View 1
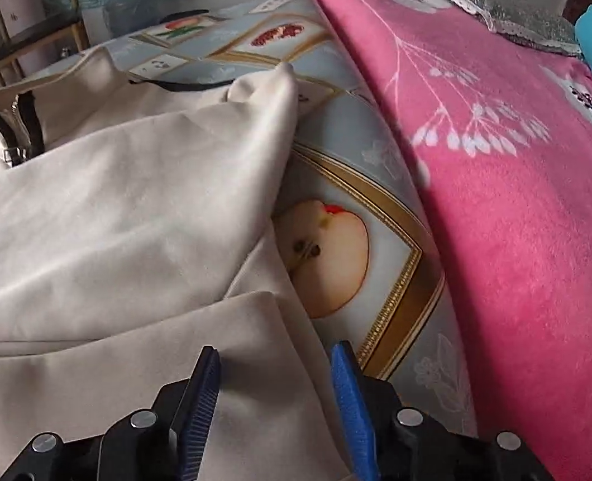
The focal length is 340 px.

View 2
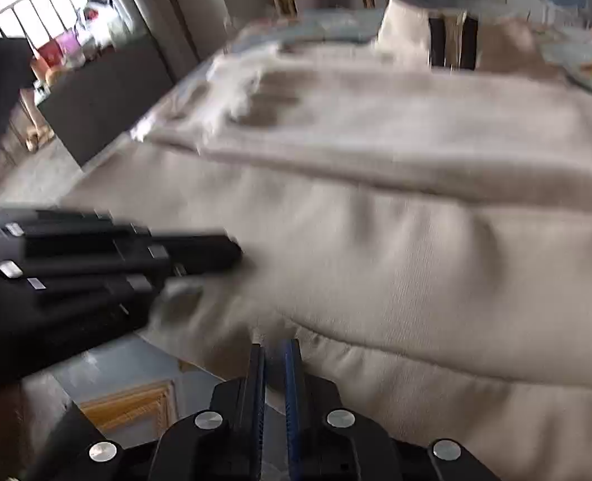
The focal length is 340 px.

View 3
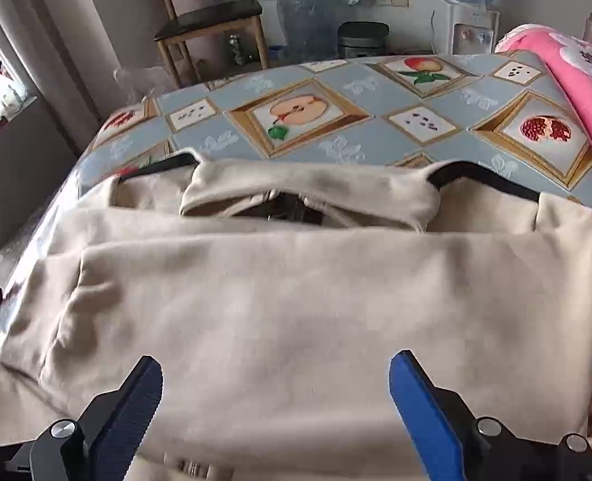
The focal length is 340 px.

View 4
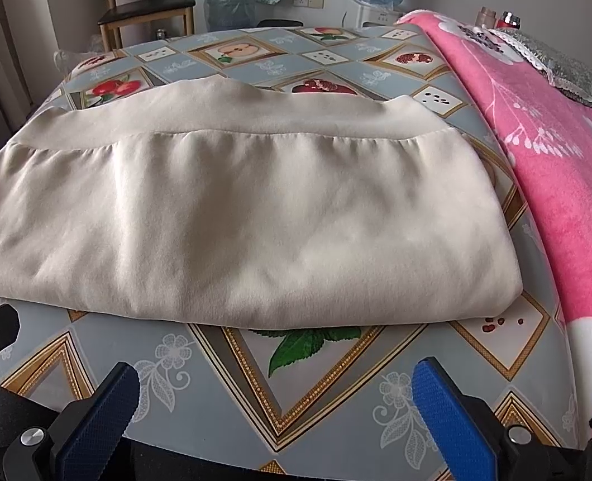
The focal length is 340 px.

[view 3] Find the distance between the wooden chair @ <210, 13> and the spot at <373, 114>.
Close to 1137 mm.
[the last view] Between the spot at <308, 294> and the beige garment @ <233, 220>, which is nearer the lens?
That would be the spot at <308, 294>.
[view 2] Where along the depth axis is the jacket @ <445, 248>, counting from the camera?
144 mm or so.
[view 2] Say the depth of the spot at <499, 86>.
It's roughly 226 mm from the lens.
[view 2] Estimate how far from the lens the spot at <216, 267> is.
I'd estimate 160 mm.
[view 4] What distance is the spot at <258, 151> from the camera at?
Approximately 260 mm.
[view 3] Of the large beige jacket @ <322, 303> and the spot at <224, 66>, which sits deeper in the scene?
The spot at <224, 66> is the farther one.
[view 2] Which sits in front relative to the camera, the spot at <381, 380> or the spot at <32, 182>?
That's the spot at <381, 380>.
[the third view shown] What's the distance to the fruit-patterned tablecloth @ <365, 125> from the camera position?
The depth is 354 mm.
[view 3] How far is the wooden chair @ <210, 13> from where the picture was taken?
1109 mm, roughly.
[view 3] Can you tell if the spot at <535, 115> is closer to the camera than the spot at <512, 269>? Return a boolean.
false
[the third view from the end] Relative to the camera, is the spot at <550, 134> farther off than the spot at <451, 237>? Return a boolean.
true
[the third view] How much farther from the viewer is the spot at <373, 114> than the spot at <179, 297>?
Around 133 mm, I think.
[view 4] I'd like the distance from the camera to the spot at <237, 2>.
Depth: 1447 mm.
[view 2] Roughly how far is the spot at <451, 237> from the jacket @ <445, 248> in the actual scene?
Around 7 mm.
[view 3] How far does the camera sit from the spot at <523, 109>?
It's about 321 mm away.
